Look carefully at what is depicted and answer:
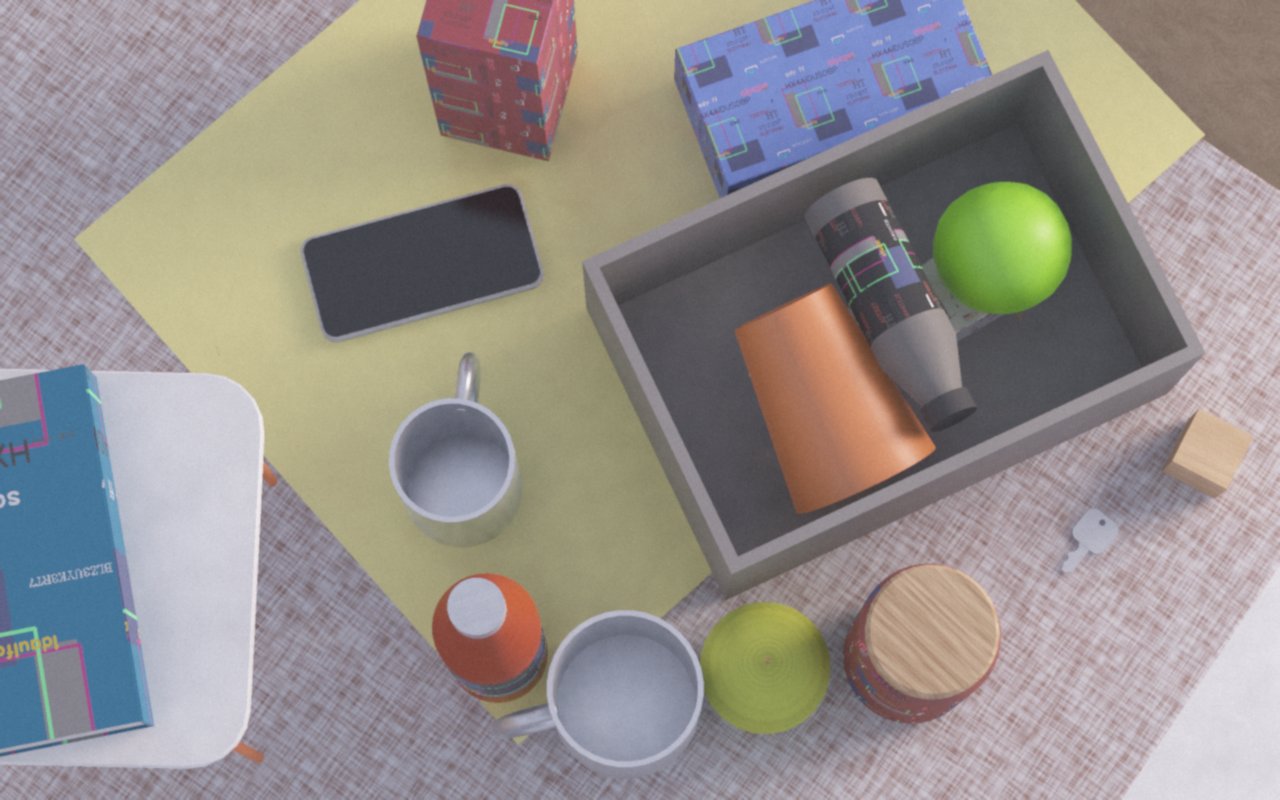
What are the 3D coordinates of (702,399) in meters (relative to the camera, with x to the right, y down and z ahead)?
(0.038, 0.000, 1.731)

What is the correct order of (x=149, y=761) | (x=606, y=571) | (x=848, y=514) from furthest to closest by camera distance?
(x=606, y=571)
(x=848, y=514)
(x=149, y=761)

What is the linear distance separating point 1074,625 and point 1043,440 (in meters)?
0.12

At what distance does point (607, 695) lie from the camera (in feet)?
5.56

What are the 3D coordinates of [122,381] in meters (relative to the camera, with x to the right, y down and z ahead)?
(-0.276, -0.010, 1.509)

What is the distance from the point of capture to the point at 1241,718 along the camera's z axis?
2.39 metres

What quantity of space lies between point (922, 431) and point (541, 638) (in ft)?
0.83

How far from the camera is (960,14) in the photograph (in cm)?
171.7

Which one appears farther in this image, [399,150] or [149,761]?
[399,150]

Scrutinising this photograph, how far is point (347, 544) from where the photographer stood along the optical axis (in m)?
1.72

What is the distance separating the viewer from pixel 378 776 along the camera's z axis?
169.1cm

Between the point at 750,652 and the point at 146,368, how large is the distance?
416mm

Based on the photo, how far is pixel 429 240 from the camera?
1.75m

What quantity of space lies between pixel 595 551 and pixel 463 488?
0.09m

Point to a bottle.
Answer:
(892,299)

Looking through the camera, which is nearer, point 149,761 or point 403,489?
point 149,761

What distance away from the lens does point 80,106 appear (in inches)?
69.75

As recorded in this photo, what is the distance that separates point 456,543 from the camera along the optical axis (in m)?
1.70

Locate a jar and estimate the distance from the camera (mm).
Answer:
(921, 643), 1560 mm
